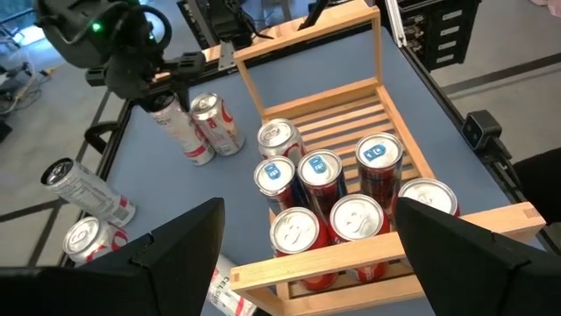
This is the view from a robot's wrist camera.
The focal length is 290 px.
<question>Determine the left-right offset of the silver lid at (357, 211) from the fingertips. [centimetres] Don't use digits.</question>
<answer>right: seven centimetres</answer>
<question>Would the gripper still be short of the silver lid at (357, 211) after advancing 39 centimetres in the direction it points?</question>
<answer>nope</answer>
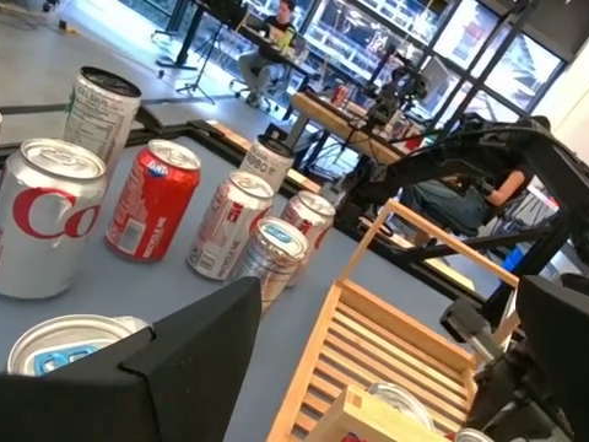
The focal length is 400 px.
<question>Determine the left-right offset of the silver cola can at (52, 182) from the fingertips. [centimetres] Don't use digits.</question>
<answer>left: twenty-three centimetres</answer>
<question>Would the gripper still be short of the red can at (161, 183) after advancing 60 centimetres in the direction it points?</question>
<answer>nope</answer>
